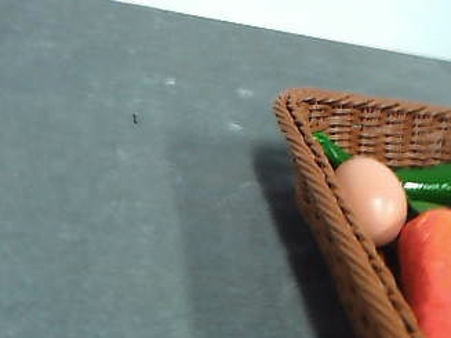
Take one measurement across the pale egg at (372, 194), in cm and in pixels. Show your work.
Actual size ~ 5.3 cm
Opposite edges: (353, 158), (395, 237)
Size in pixels = sqrt((395 - 353)**2 + (237 - 158)**2) = 89 px
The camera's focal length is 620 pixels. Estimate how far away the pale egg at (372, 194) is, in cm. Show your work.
Depth = focal length * actual size / size in pixels = 620 * 5.3 / 89 = 36.9 cm
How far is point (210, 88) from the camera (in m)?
0.548
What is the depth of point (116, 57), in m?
0.562
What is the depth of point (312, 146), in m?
0.348
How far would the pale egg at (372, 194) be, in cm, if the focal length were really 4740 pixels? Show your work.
Depth = focal length * actual size / size in pixels = 4740 * 5.3 / 89 = 282.3 cm
